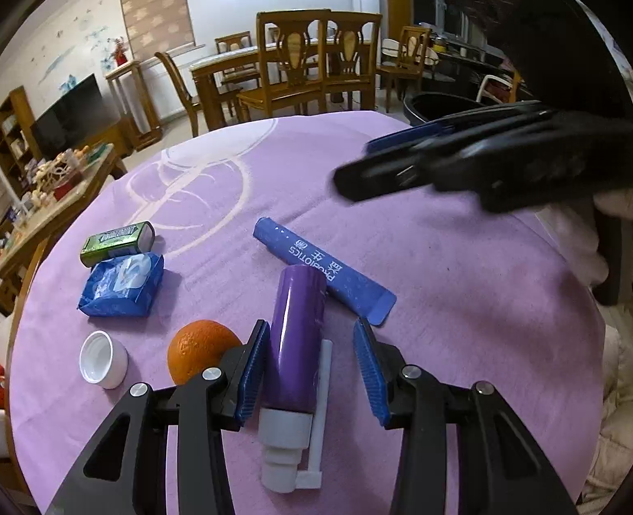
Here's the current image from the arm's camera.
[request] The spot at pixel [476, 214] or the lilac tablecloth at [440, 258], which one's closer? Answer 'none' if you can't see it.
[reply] The lilac tablecloth at [440, 258].
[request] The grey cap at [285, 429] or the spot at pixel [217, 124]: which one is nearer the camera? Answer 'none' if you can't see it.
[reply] The grey cap at [285, 429].
